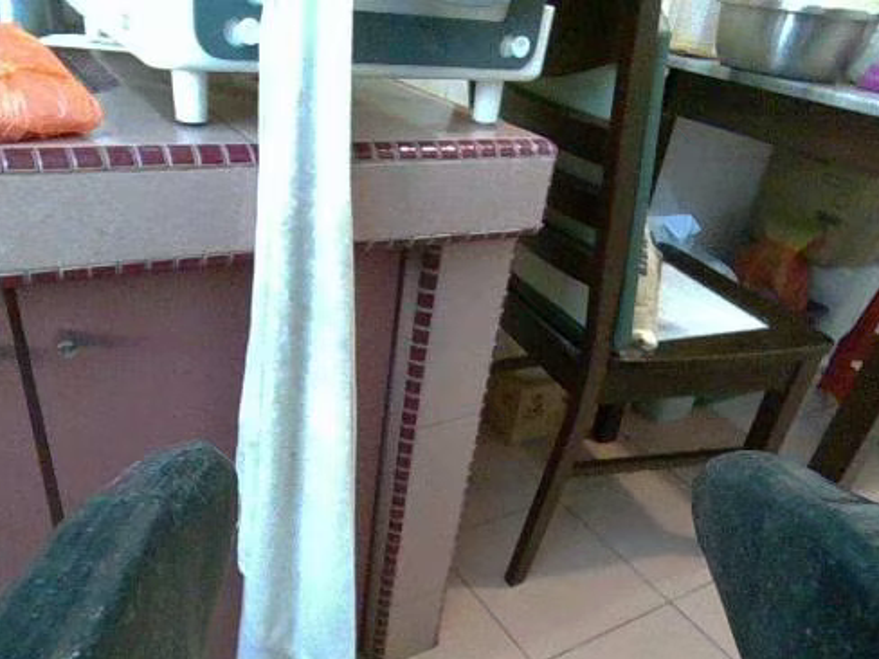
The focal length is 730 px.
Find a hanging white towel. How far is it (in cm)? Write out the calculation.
Pixel: (294, 359)
Opposite edges: (245, 373), (355, 375)
Size in the image = √((355 − 245)² + (375 − 373)²) = 110 px
True size ≈ 8.6 cm
Distance from the camera = focal length × true size ÷ size in the image = 730 × 8.6 ÷ 110 = 57.1 cm
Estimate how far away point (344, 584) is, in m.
0.660
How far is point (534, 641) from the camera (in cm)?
107.9
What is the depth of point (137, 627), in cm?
6.7
